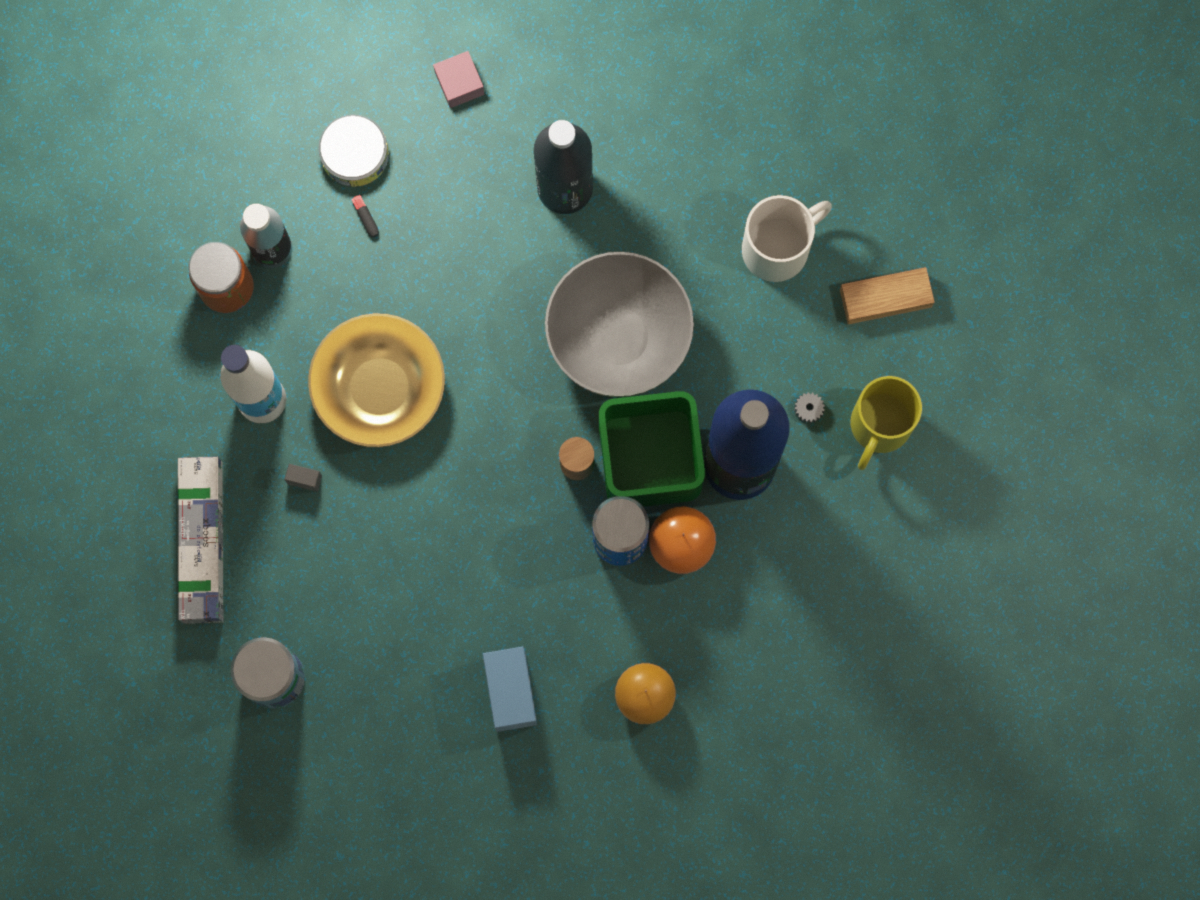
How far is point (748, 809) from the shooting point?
294.8 cm

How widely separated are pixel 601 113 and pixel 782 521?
564mm

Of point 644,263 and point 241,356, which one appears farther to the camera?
point 644,263

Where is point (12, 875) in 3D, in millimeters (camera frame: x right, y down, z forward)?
(-697, 505, 2936)

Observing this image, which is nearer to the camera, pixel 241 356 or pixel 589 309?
pixel 241 356

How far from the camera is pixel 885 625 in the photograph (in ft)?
9.806

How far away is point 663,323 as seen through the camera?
9.992ft

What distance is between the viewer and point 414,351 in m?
3.037

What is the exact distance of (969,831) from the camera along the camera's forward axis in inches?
115.86

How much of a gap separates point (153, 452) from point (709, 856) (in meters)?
0.835

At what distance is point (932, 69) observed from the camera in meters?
3.120

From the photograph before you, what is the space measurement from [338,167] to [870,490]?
0.767 metres

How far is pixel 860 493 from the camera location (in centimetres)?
301.9

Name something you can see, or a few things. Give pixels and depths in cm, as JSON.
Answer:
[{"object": "plug", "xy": [366, 217], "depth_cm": 307.1}]

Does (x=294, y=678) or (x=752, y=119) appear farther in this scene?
(x=752, y=119)

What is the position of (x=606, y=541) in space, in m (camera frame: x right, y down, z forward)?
(0.008, 0.107, 2.886)

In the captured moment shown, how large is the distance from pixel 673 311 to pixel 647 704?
48.6 cm

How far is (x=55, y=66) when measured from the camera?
122.98 inches
